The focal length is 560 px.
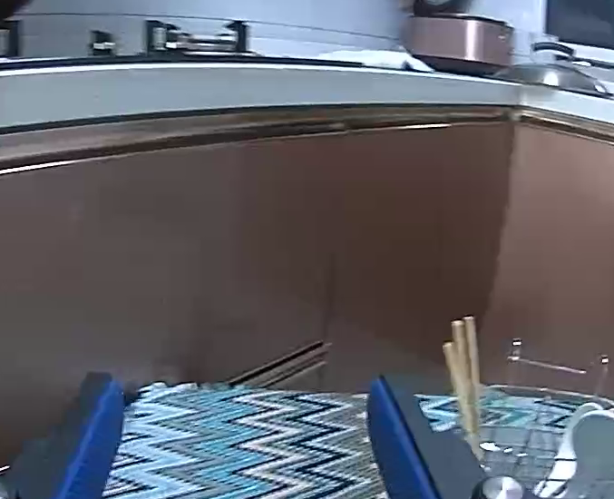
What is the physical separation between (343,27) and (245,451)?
4.179 ft

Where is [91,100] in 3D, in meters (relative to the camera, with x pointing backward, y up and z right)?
(-0.434, 0.127, -0.181)

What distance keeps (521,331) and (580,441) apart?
92.5 cm

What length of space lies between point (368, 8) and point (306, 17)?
0.268 meters

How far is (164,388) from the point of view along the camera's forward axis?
0.581 metres

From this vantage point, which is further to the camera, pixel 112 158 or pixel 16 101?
pixel 112 158

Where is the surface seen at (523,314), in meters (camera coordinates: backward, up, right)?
(-1.204, -0.148, 0.498)

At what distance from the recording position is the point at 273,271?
682mm

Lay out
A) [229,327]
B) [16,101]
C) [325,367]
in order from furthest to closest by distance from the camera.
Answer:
[325,367], [229,327], [16,101]

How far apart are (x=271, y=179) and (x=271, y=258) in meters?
0.098

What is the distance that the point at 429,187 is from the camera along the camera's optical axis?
90.8 cm

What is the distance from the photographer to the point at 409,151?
838 mm

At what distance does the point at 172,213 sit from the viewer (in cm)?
54.3

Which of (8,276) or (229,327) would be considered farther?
(229,327)

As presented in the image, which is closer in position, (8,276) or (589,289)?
(8,276)

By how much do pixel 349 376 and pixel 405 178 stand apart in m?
0.329

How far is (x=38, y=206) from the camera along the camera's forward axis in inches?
17.00

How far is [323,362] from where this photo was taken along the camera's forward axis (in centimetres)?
82.0

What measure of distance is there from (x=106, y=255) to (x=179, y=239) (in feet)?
0.277

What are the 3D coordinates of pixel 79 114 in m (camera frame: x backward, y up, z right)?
(-0.429, 0.113, -0.189)

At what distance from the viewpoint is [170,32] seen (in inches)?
33.56

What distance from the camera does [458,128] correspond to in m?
0.937

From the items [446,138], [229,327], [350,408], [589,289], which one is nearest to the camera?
[350,408]
